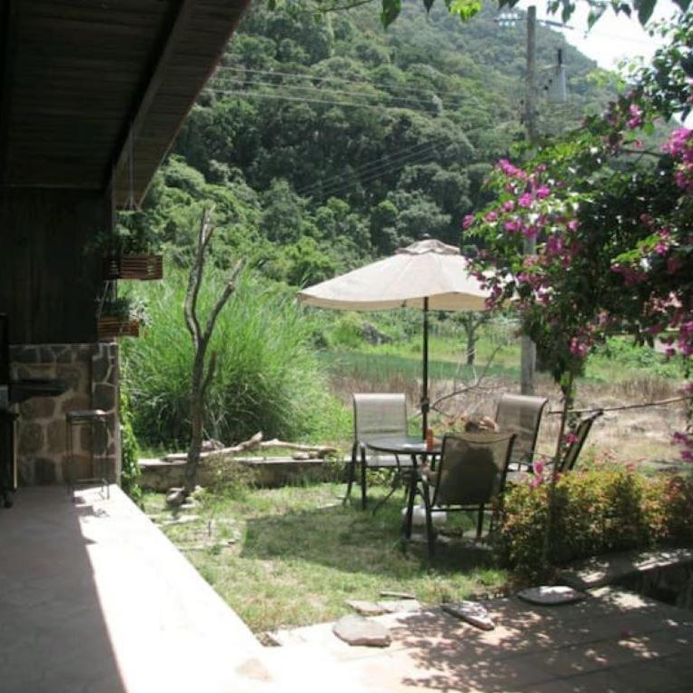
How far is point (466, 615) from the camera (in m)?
4.188
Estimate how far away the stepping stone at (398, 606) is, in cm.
445.3
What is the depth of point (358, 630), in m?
3.898
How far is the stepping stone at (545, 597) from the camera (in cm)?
434.8
